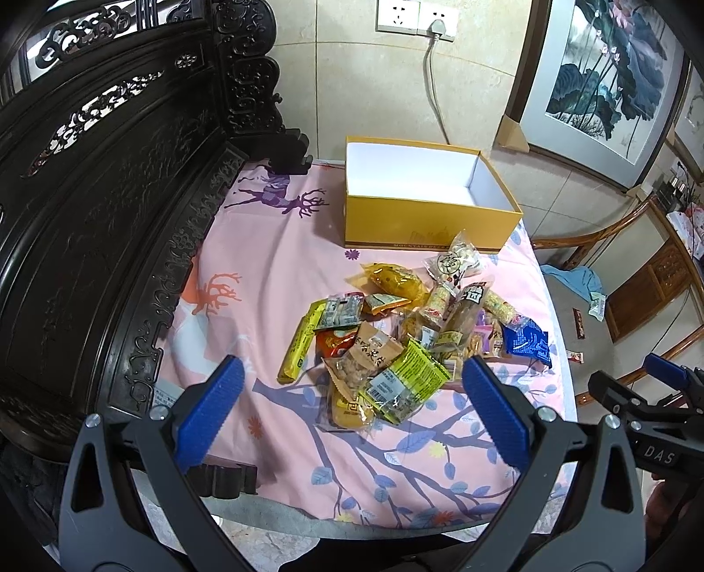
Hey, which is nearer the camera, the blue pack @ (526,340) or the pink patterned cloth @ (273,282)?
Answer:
the blue pack
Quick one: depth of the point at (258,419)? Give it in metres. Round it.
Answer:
0.31 m
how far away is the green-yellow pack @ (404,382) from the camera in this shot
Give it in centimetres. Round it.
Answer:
32 cm
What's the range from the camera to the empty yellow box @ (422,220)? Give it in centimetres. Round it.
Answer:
44 cm
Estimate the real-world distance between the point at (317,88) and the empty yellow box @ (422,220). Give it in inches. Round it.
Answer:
16 in
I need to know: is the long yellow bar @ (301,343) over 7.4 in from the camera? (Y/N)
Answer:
Y
